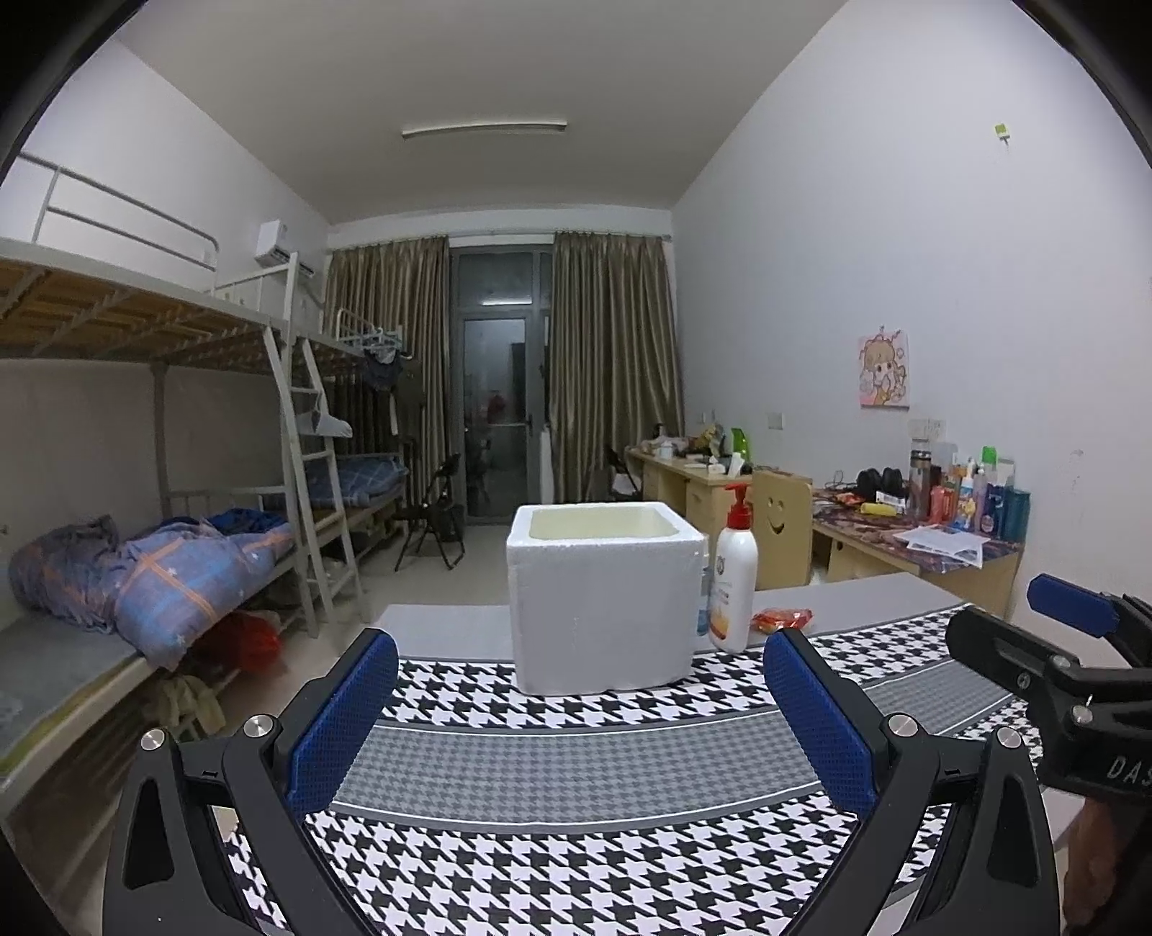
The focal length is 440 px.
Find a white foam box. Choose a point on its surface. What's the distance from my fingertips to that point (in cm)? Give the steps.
Where the fingertips would meet: at (578, 617), depth ≈ 13.1 cm
White foam box: at (602, 579), depth ≈ 38.4 cm
Forward = object depth - fingertip depth = 38.4 - 13.1 = 25.3 cm
Right of the fingertips ≈ 2.0 cm
Down from the fingertips ≈ 3.4 cm
Total distance = √(forward² + right² + down²) = √(25.3² + 2.0² + 3.4²) = 25.6 cm
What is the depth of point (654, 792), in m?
0.277
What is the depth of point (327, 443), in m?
1.875
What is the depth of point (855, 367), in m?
1.579
